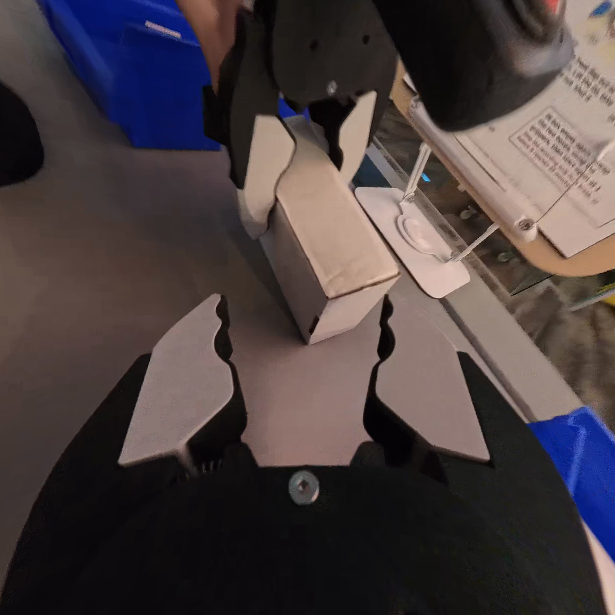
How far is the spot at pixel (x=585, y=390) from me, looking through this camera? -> 208.9 cm
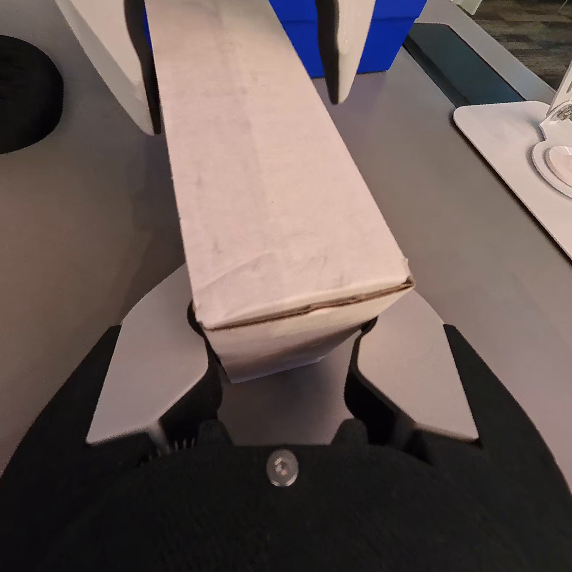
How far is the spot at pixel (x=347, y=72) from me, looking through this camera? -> 10.5 cm
